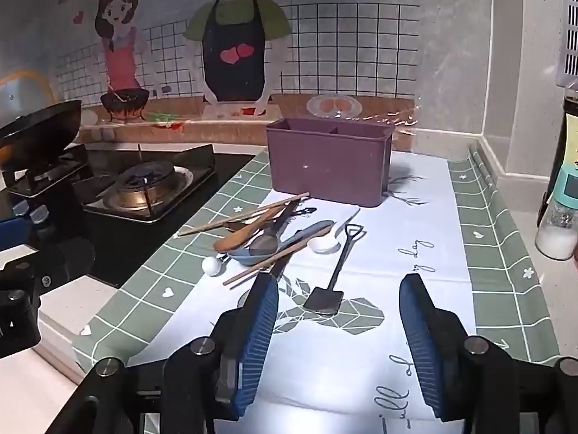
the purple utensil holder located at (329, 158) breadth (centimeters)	18.6
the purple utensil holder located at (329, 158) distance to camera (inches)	18.9
